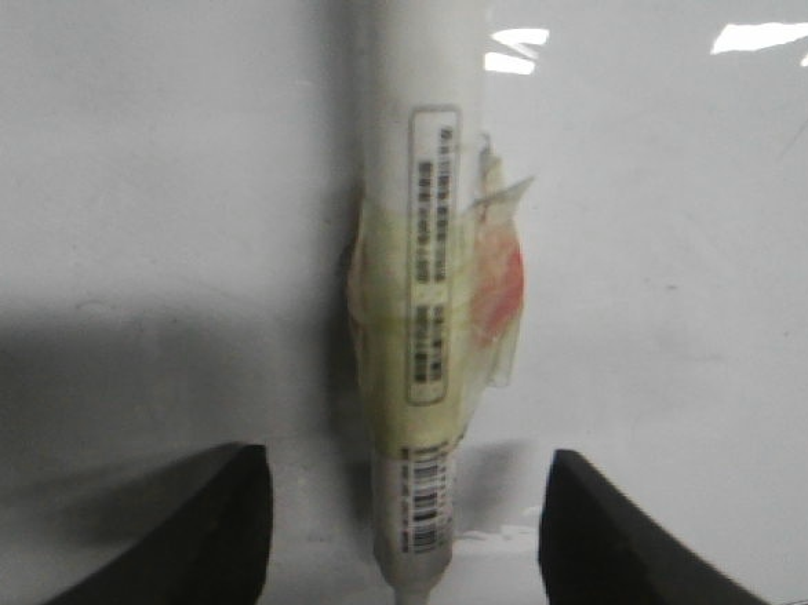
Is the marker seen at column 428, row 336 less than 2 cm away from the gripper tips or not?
No.

